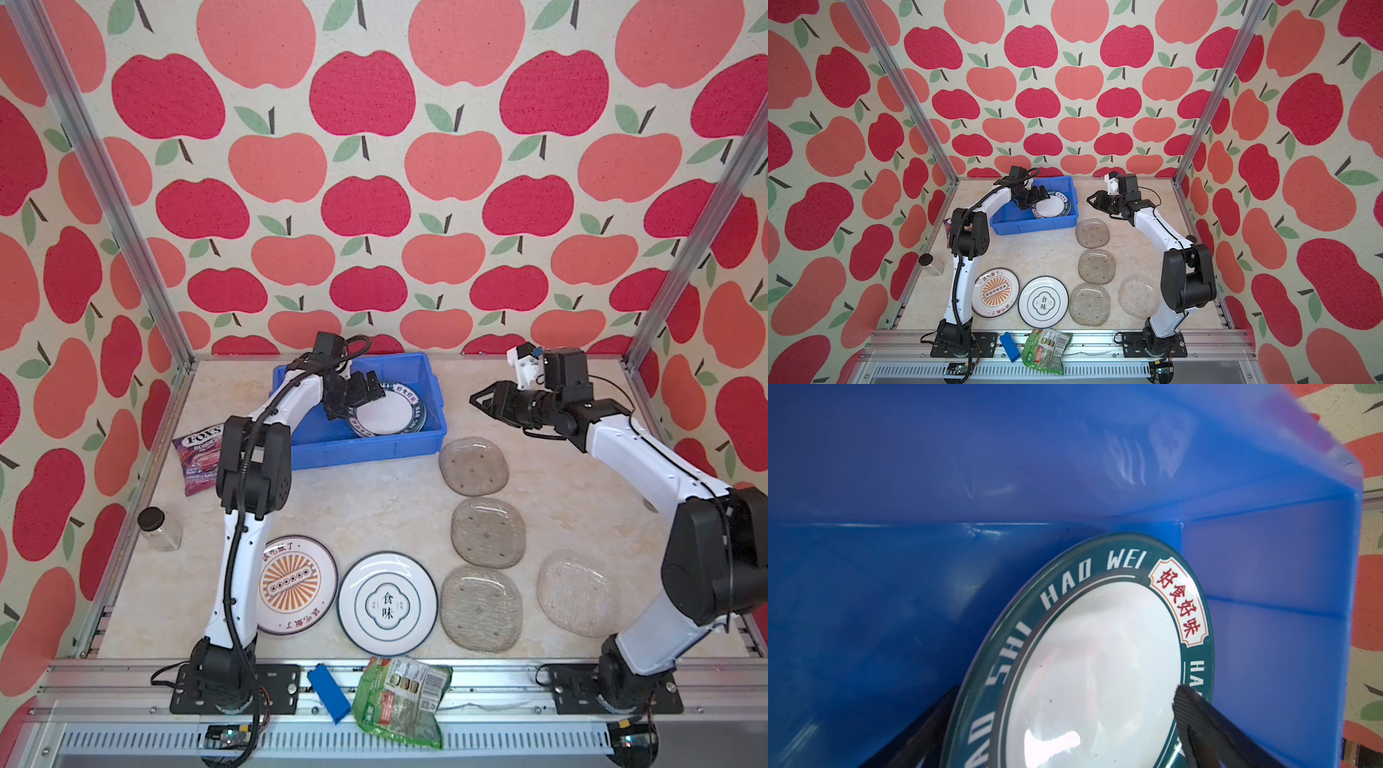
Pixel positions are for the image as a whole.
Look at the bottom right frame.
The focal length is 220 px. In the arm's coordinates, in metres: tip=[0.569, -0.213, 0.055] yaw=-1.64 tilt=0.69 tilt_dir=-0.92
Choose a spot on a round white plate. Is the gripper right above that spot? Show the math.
Round white plate: at (1098, 659)
Going straight down, the gripper lands at: (1053, 680)
Gap right in the image ~ 0.029 m
Gap up in the image ~ 0.003 m
Image right, in the arm's axes = (cos(yaw), sin(yaw)) = (cos(-1.64), sin(-1.64)) = (-0.069, -0.998)
Image up, in the arm's axes = (-sin(yaw), cos(yaw)) = (0.998, -0.069)
Move = gap right * image right + gap up * image up = 0.029 * (-0.069, -0.998) + 0.003 * (0.998, -0.069) = (0.001, -0.029) m
Goal = tip + move = (0.569, -0.213) + (0.001, -0.029) = (0.570, -0.242) m
Length of the move = sqrt(0.001**2 + (-0.029)**2) = 0.029 m
Lined up (within 0.02 m)? 0.029 >= 0.02, so no
